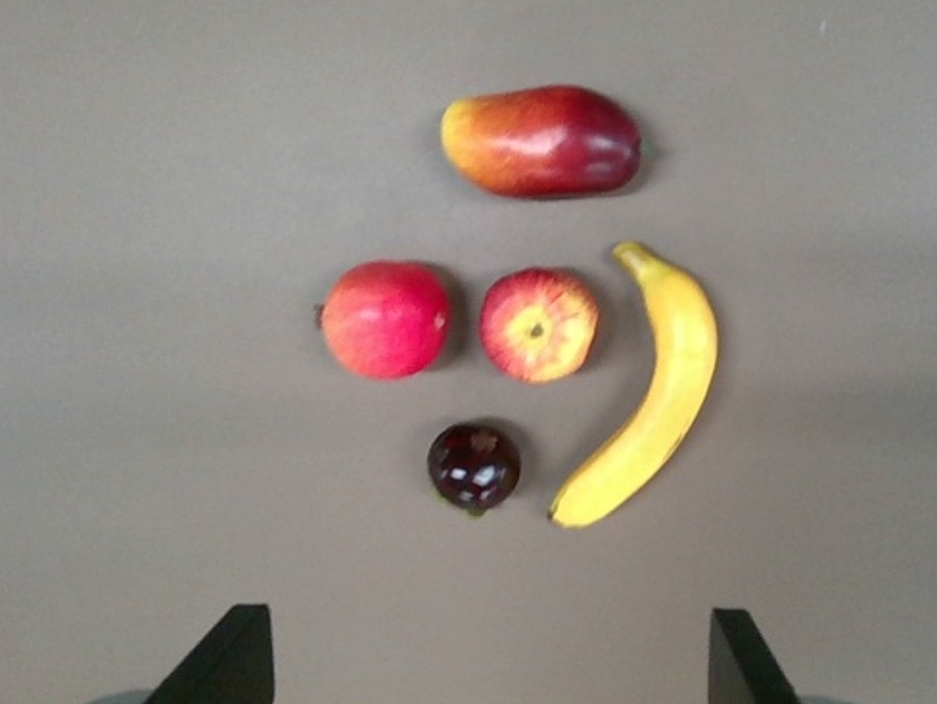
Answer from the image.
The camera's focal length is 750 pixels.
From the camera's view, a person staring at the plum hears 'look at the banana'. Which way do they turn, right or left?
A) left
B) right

B

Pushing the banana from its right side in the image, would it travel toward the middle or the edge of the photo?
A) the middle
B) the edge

A

